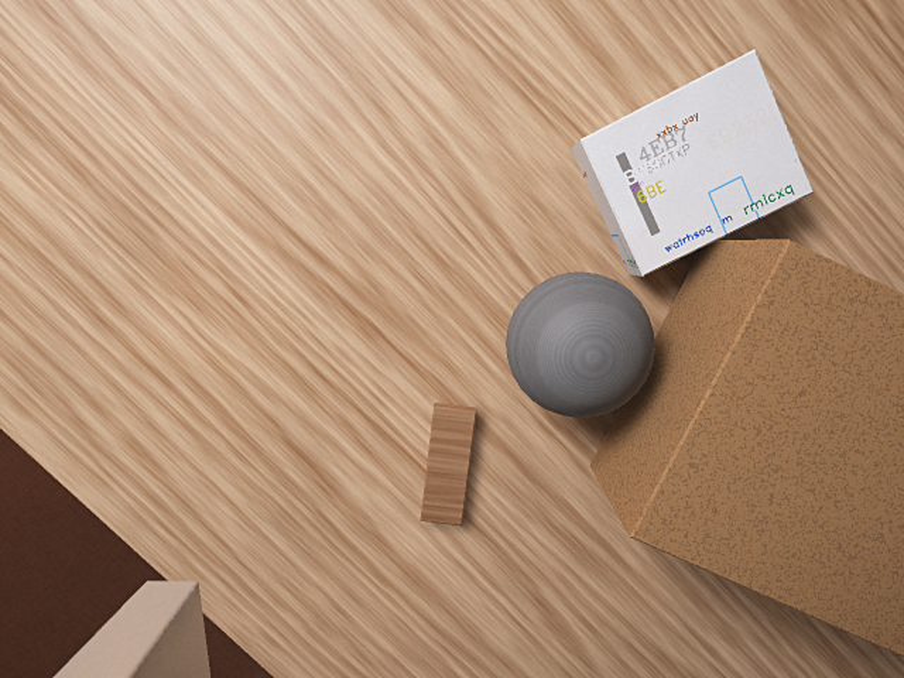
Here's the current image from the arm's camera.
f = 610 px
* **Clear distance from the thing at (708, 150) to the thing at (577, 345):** 1 centimeter
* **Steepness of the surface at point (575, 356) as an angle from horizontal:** 11°
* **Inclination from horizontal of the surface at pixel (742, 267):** 90°
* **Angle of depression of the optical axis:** 81°
